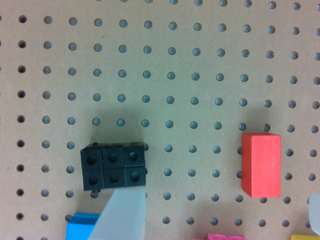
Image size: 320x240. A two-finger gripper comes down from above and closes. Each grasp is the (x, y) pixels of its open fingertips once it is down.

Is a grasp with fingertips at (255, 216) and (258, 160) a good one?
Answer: No

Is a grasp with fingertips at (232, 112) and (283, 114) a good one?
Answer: No

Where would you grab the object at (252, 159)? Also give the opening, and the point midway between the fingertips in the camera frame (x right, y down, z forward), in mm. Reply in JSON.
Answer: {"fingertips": [[232, 162], [282, 162]], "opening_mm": 52, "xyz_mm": [100, 44, 318]}

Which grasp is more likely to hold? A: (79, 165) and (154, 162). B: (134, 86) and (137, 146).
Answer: A

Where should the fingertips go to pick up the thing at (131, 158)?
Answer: [[114, 132], [120, 191]]

